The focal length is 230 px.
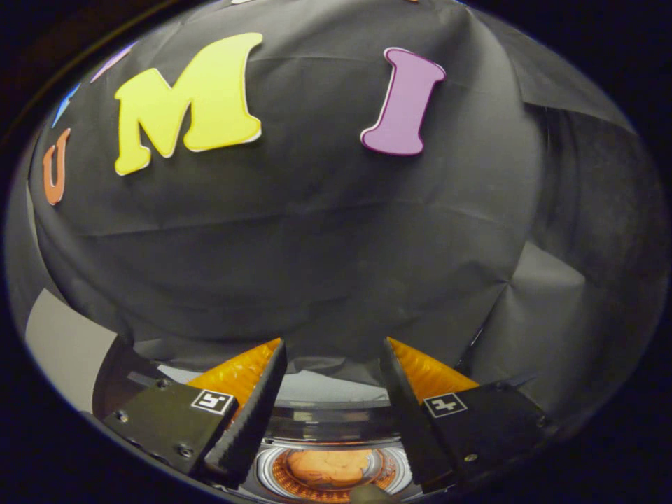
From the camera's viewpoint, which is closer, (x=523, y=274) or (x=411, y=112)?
(x=411, y=112)

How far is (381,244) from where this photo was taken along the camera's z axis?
51.2cm

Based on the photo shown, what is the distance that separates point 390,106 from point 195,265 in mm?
587

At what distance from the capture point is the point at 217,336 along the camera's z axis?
0.720 m

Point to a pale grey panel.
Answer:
[64, 342]

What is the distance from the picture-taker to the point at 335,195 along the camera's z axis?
43.0cm

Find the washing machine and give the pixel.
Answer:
(327, 423)

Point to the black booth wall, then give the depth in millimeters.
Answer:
(320,231), 477 millimeters

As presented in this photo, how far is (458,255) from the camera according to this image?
469mm

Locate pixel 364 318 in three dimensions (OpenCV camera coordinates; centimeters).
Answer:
(9.0, 24.6, 69.2)

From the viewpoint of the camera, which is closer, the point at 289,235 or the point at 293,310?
the point at 289,235

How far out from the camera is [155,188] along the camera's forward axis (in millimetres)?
343

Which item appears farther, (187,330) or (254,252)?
(187,330)

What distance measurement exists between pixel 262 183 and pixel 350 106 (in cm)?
23.0

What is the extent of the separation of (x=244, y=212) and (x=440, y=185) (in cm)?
40.7

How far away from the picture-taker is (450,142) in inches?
14.18

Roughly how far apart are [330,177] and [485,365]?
0.740m

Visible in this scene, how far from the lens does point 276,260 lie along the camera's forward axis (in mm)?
513

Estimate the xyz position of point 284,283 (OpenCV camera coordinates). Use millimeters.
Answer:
(-133, 94, 568)

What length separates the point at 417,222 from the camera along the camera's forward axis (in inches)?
18.54
